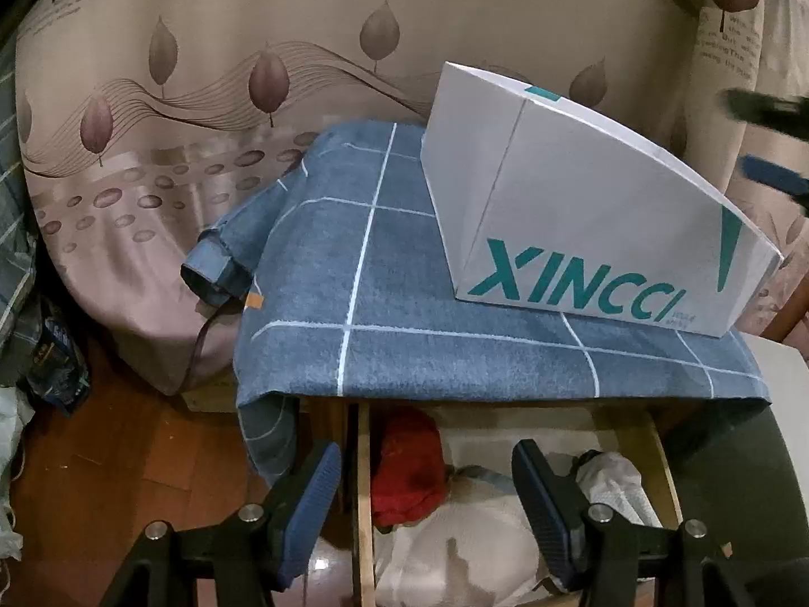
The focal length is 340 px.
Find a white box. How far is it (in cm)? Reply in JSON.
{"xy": [560, 209], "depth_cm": 15.0}
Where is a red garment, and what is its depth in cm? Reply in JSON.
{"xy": [410, 478], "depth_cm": 29.8}
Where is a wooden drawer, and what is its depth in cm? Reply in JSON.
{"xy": [620, 430], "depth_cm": 42.9}
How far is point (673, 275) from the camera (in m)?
0.19
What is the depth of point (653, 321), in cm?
22.6
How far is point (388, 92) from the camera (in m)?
0.39
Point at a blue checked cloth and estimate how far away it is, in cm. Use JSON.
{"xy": [338, 250], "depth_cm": 20.2}
